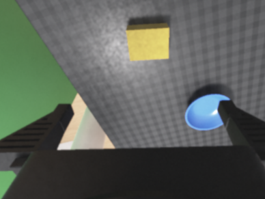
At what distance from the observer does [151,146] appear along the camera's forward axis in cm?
43.1

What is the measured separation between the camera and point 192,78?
30.6 cm

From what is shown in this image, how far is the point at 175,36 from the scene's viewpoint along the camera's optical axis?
0.262 m

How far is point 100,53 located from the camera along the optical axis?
0.287m

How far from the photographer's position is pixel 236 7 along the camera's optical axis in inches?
9.10

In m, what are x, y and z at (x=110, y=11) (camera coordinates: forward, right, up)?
(0.247, -0.028, 0.123)

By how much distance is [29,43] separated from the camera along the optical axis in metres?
0.777

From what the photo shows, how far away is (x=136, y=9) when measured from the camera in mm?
243

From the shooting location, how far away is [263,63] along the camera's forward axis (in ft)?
0.917

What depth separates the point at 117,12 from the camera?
0.248 meters
